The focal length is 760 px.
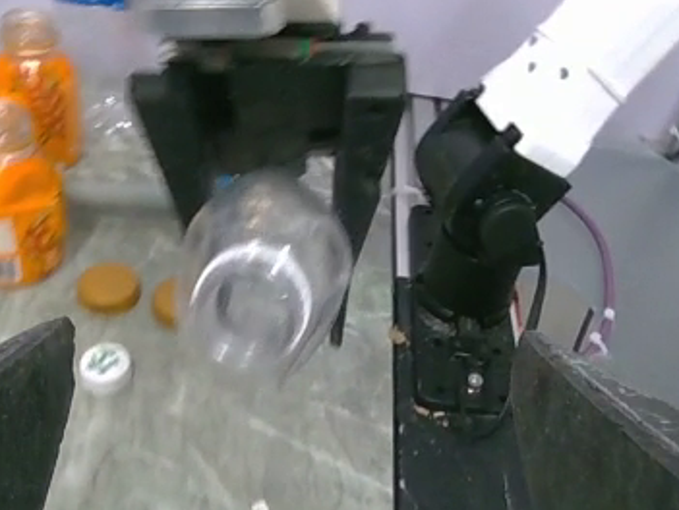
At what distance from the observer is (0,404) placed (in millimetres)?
114

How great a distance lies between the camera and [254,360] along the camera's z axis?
0.198m

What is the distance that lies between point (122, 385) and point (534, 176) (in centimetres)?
27.1

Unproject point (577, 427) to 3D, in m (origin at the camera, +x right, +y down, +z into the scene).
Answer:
(0.034, 0.025, 0.110)

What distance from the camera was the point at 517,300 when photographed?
0.558 m

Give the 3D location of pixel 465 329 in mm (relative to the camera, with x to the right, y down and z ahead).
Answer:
(85, 50, 514)

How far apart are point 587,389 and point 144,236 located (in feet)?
1.557

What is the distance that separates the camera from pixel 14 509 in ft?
0.388

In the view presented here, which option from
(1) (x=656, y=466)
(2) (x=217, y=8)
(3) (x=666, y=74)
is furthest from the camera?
(3) (x=666, y=74)

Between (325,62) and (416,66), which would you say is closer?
(325,62)

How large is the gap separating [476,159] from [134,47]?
17.27 inches

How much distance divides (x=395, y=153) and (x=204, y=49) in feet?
1.443

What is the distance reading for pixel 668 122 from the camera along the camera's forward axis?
0.753 meters

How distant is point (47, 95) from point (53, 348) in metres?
0.457

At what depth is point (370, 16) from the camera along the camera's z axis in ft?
2.354

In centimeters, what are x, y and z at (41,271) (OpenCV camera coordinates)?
(-19.6, 1.1, 49.2)

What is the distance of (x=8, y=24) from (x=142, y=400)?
288mm

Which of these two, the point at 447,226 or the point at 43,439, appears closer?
the point at 43,439

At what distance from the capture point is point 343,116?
0.262m

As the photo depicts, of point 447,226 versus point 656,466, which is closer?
point 656,466

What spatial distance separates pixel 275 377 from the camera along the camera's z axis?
0.201 meters

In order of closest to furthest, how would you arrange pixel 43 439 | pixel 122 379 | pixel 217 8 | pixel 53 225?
pixel 43 439 < pixel 217 8 < pixel 122 379 < pixel 53 225

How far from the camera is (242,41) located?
0.837 ft
